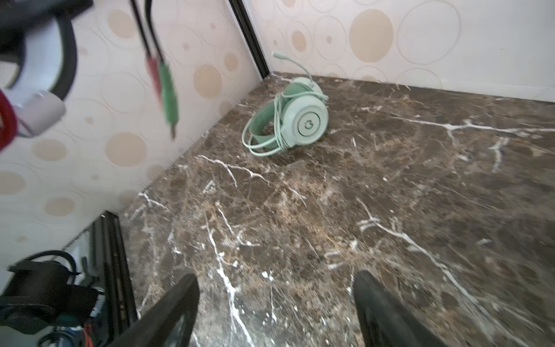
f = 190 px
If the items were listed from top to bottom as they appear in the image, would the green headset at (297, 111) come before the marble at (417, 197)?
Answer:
Yes
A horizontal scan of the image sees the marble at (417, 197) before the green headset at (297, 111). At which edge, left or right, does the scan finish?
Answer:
Left
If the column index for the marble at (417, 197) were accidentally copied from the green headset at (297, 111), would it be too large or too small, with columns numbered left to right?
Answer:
Too small
